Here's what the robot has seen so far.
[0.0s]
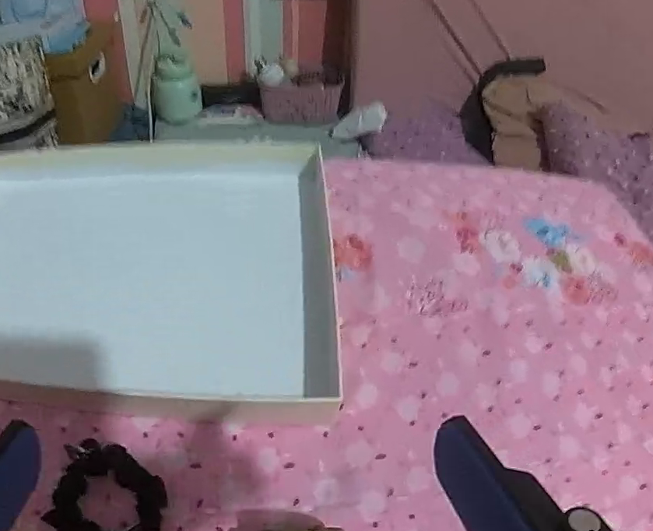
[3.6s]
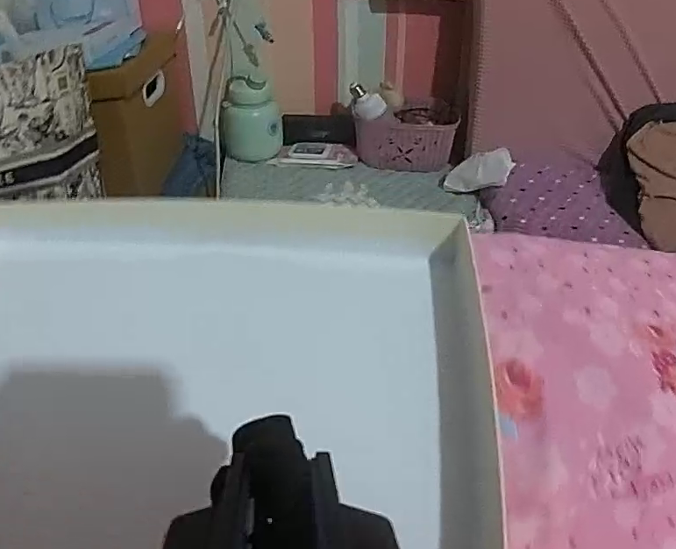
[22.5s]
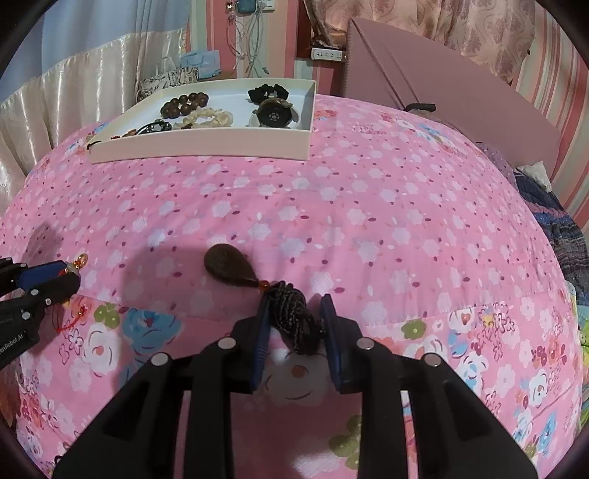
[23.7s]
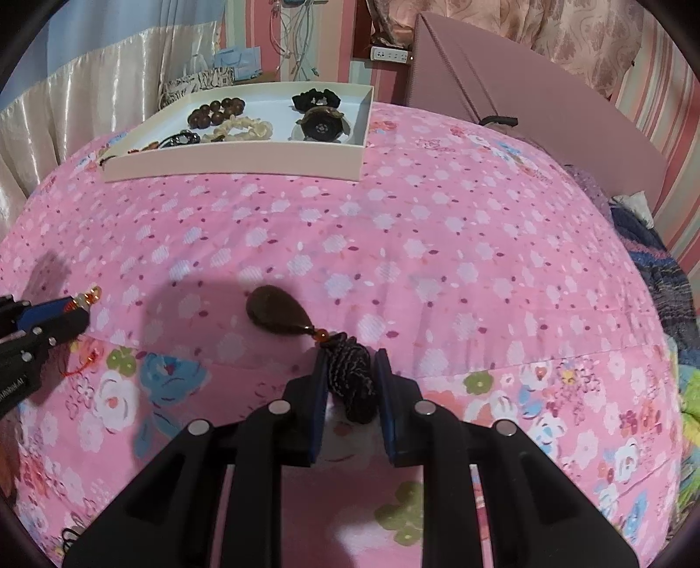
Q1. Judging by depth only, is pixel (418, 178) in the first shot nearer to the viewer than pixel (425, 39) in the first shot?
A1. yes

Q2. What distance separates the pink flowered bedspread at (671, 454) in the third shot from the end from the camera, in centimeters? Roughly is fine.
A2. Seen from the camera, the pink flowered bedspread at (671, 454) in the third shot from the end lies at a depth of 22 centimeters.

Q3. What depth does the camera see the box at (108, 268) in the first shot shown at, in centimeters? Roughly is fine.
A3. The box at (108, 268) in the first shot shown lies at roughly 33 centimeters from the camera.

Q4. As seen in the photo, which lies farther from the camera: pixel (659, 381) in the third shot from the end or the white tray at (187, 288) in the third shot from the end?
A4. Checking pixel (659, 381) in the third shot from the end against the white tray at (187, 288) in the third shot from the end, the farther from the camera turns out to be the white tray at (187, 288) in the third shot from the end.

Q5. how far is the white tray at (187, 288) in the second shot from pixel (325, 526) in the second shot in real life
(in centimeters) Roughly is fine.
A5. Between pixel (325, 526) in the second shot and the white tray at (187, 288) in the second shot, the distance is 23 centimeters.

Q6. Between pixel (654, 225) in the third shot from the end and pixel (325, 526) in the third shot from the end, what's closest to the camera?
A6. Comparing pixel (654, 225) in the third shot from the end and pixel (325, 526) in the third shot from the end, the smaller distance from the camera belongs to pixel (325, 526) in the third shot from the end.

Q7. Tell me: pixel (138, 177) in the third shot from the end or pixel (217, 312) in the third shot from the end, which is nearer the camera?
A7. Between pixel (138, 177) in the third shot from the end and pixel (217, 312) in the third shot from the end, the one more in the foreground is pixel (217, 312) in the third shot from the end.

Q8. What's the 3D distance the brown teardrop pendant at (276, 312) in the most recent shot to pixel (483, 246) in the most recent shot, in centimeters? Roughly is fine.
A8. Straight-line distance, the brown teardrop pendant at (276, 312) in the most recent shot to pixel (483, 246) in the most recent shot: 15 centimeters.

